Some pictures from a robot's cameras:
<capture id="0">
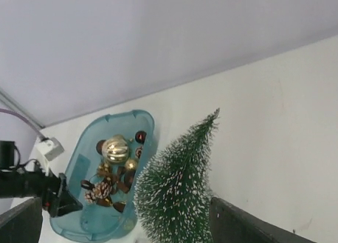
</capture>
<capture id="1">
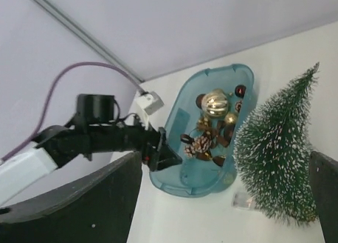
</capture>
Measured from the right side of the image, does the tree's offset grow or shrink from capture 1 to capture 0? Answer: grow
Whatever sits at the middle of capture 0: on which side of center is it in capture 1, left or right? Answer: right
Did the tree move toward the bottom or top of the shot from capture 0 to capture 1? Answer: top
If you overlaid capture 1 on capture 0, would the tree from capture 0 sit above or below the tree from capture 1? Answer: below
